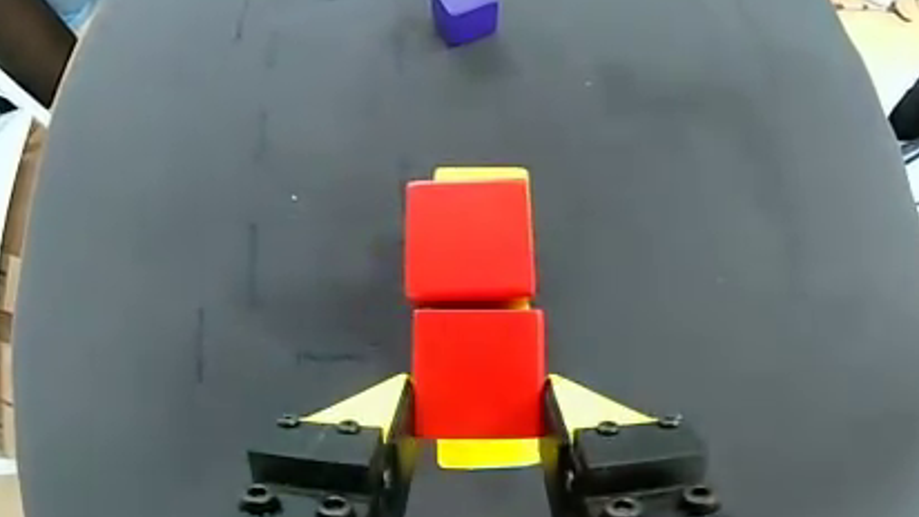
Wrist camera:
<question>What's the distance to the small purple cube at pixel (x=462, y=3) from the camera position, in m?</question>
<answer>0.257 metres.</answer>
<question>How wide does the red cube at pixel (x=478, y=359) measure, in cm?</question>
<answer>3.0 centimetres.</answer>
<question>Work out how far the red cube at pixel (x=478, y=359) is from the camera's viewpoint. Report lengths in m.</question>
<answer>0.101 metres.</answer>
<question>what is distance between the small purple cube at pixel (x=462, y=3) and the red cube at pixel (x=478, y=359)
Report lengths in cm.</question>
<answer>21.8 centimetres.</answer>
